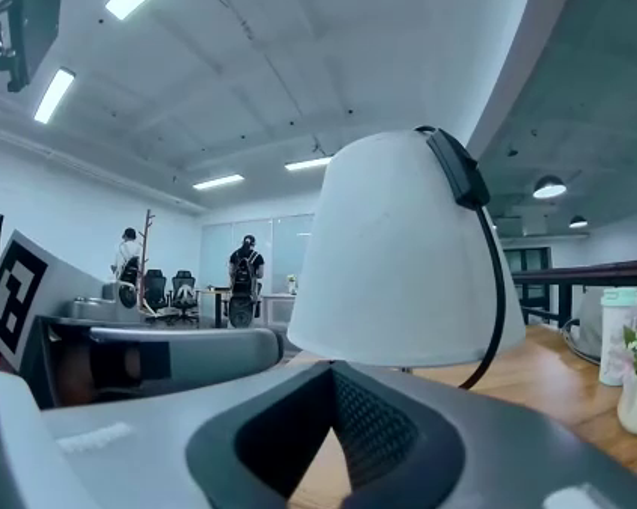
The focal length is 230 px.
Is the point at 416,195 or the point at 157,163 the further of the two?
the point at 157,163

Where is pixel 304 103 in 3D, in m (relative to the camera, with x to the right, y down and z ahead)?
(-0.232, -2.293, 3.069)

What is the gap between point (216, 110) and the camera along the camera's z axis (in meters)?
3.137

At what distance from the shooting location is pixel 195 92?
269.3cm

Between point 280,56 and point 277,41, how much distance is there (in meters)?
0.223

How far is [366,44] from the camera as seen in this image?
6.560ft

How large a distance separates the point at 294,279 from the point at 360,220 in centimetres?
417.4

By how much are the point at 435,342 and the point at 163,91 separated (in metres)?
4.146

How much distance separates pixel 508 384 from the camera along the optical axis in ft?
1.197

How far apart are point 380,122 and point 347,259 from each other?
4020 millimetres

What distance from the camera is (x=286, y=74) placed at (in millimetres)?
2523

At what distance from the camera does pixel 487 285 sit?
0.123m

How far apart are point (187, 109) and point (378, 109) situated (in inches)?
119.51

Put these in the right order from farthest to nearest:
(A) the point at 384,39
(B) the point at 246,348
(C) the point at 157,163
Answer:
(C) the point at 157,163
(A) the point at 384,39
(B) the point at 246,348

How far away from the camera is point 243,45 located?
2034 millimetres

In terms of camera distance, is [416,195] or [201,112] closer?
[416,195]

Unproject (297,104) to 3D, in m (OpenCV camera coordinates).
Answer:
(-0.338, -2.219, 3.007)

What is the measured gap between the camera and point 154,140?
12.200 ft

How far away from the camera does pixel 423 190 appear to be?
0.459ft

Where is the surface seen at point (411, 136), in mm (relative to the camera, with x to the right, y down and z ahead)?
(72, -92, 156)

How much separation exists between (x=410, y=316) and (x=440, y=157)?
113 millimetres

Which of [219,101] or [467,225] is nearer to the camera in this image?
[467,225]

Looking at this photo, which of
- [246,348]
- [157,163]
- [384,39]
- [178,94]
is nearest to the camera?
[246,348]
